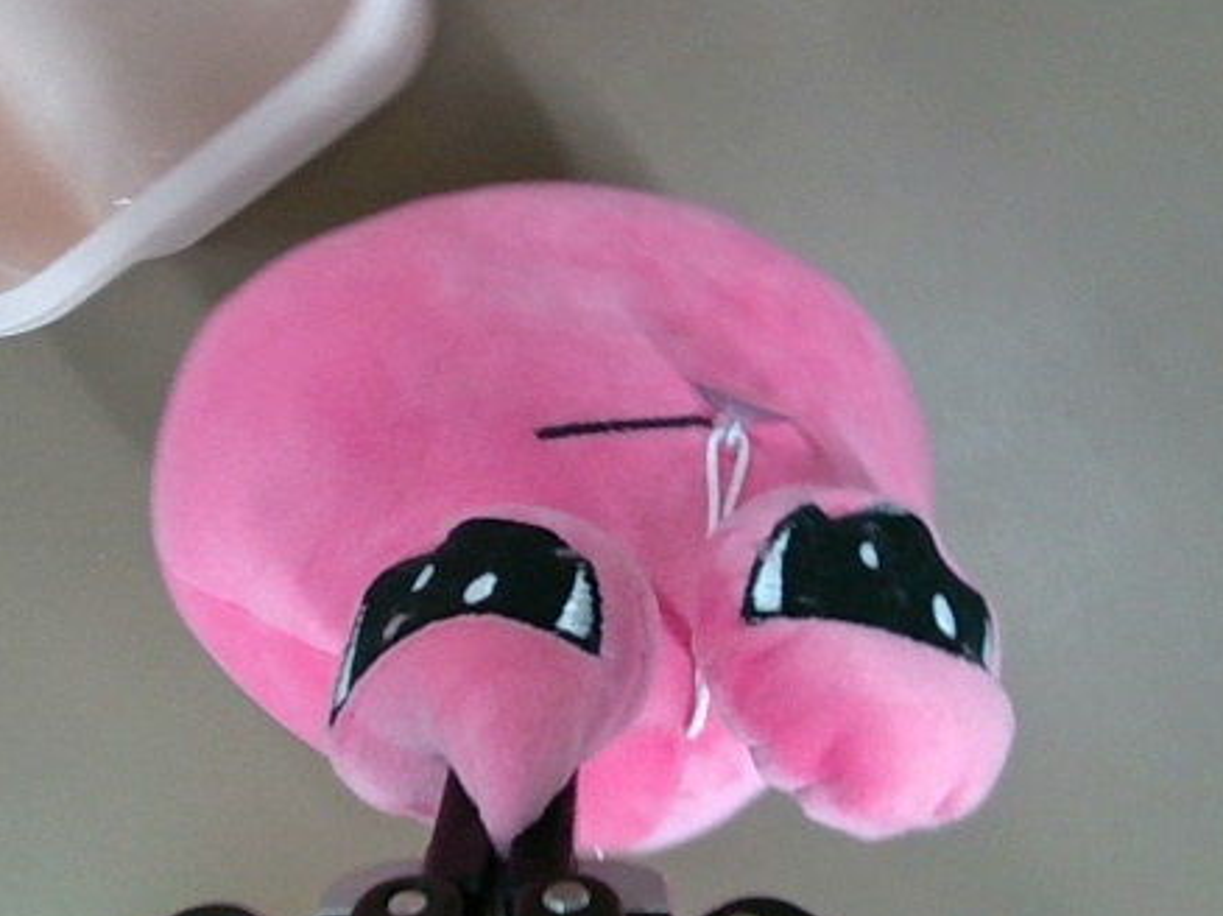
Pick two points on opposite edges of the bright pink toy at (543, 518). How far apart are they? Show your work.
Actual size ~ 16.2 cm
Endpoints: (158, 540), (928, 498)
Apparent size = sqrt((928 - 158)**2 + (540 - 498)**2) = 771 px
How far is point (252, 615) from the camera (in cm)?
22.0
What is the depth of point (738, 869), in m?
0.528
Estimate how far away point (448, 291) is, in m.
0.231
